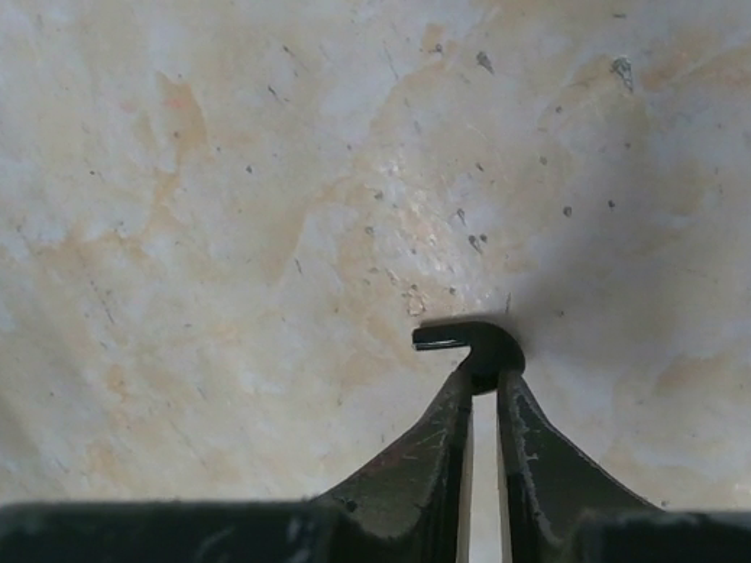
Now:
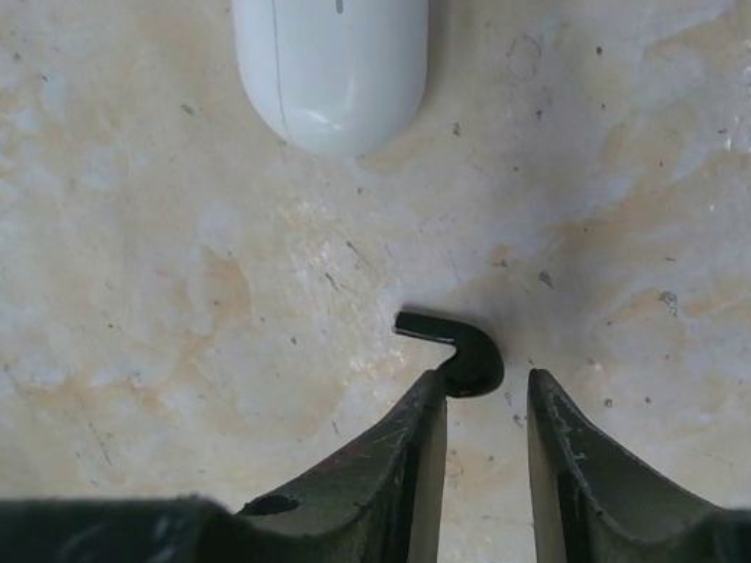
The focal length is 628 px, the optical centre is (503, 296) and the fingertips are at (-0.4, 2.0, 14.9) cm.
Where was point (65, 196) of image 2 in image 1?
[36, 34]
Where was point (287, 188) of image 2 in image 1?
out of view
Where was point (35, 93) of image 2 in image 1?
out of view
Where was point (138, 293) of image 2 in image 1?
[109, 133]
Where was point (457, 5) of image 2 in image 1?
out of view
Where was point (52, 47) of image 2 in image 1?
out of view
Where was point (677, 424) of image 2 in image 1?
[647, 235]
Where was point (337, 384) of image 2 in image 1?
[295, 215]
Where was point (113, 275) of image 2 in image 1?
[87, 116]
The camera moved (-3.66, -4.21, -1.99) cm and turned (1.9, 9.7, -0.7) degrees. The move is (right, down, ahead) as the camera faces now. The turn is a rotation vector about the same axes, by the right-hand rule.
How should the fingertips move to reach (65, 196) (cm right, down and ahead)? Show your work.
Same point in image 1: (36, 34)
Lens distortion: small
Corrected for the turn = (36, 34) rotated by (-1.9, -9.7, 0.7) degrees = (-142, 11)
Shift in x = -142 - 65 = -207 px
Pixels from centre = -142 - 503 = -645 px
Depth = (focal length * move right - pixels from centre * move ahead) / shift = (628 * (-3.66) - (-645) * (-1.99)) / (-207) = (-2298.48 - 1283.55) / (-207) = -3582.03 / (-207) = 17.3 cm
Right of the camera = (x - centre x) * depth / focal length = (65 - 503) * 17.3 / 628 = -12.1 cm
Down from the camera = (y - centre y) * depth / focal length = (196 - 296) * 17.3 / 628 = -2.8 cm
Offset = (right, down, depth) - fingertips = (-12.1, -2.8, 17.3) - (-0.4, 2.0, 14.9) = (-11.7, -4.8, 2.4) cm
Between the fingers? no
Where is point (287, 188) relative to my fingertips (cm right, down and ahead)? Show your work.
Same point in image 1: out of view, so can't triangulate
Depth by eye ~ 15.8 cm
Right of the camera = (x - centre x) * depth / focal length = (287 - 503) * 15.8 / 628 = -5.4 cm
Down from the camera = (y - centre y) * depth / focal length = (188 - 296) * 15.8 / 628 = -2.7 cm
Offset = (right, down, depth) - fingertips = (-5.4, -2.7, 15.8) - (-0.4, 2.0, 14.9) = (-5.0, -4.7, 0.9) cm
Between the fingers? no
